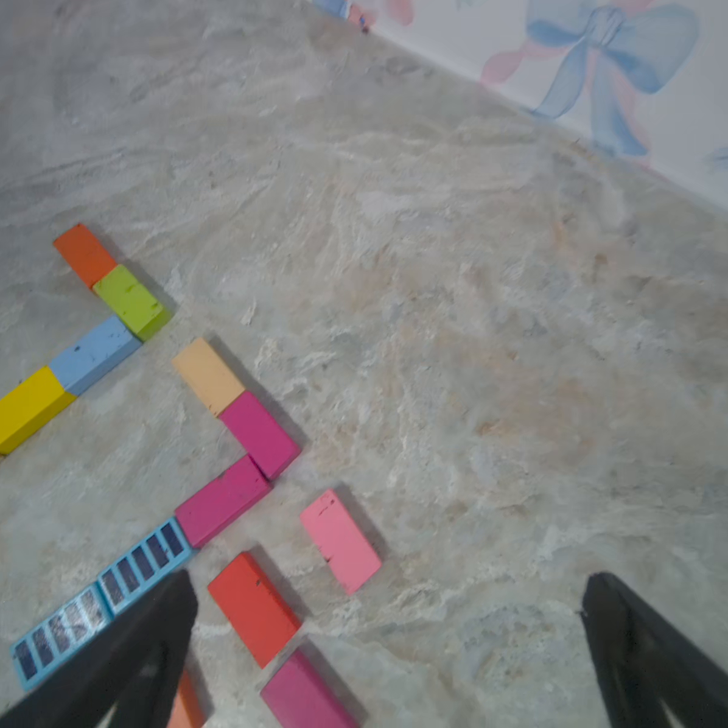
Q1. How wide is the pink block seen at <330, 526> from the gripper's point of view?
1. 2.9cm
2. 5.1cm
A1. 1

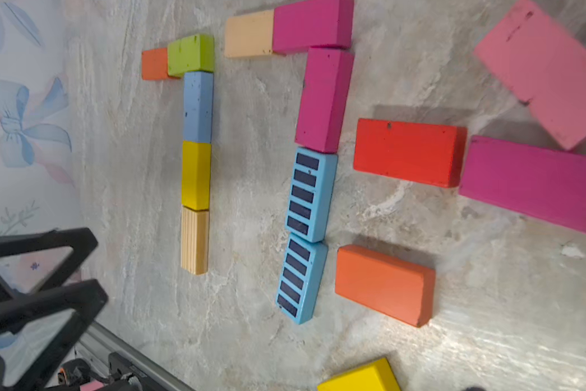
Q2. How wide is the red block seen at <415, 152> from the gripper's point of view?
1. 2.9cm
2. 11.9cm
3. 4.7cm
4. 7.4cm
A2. 1

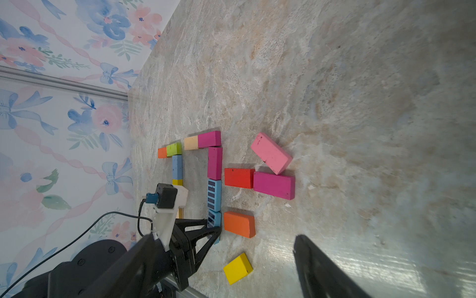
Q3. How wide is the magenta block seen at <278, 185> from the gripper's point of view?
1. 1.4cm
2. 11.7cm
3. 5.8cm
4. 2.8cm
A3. 4

